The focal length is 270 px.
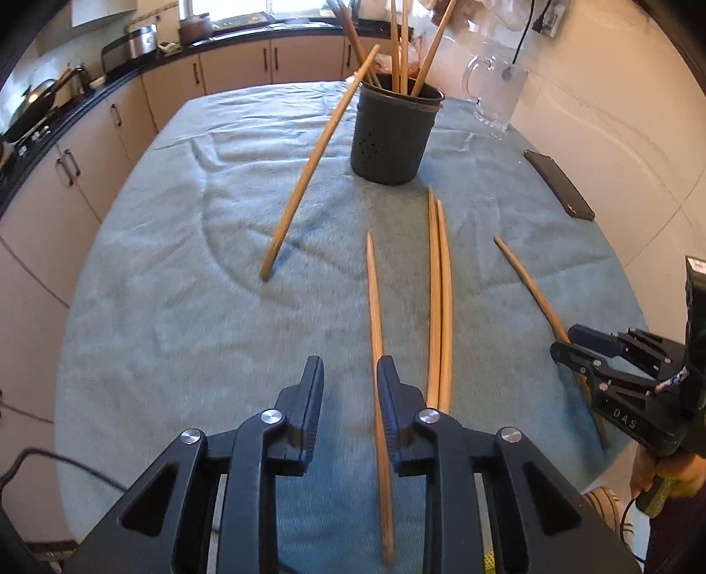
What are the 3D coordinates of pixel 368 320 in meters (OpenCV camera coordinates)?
(0.012, 0.018, 0.182)

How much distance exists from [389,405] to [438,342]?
95 millimetres

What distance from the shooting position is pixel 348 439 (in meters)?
0.14

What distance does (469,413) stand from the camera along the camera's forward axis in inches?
6.05

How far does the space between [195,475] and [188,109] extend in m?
0.56

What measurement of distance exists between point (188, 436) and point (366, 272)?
6.38 inches

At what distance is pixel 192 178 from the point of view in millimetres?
243

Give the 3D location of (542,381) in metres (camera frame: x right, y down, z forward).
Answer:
(0.151, 0.069, 0.167)

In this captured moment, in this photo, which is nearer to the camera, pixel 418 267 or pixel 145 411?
pixel 145 411

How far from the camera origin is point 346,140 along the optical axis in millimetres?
299

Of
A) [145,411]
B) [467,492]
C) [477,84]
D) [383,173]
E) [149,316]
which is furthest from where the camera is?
[477,84]

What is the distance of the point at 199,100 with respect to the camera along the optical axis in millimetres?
376

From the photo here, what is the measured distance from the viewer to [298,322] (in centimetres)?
17.6

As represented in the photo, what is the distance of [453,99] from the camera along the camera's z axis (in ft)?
1.53

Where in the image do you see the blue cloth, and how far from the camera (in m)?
[177,309], 0.169 m

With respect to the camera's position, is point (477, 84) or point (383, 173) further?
point (477, 84)

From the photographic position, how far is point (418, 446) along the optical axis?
0.07 meters

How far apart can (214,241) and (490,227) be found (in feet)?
0.85
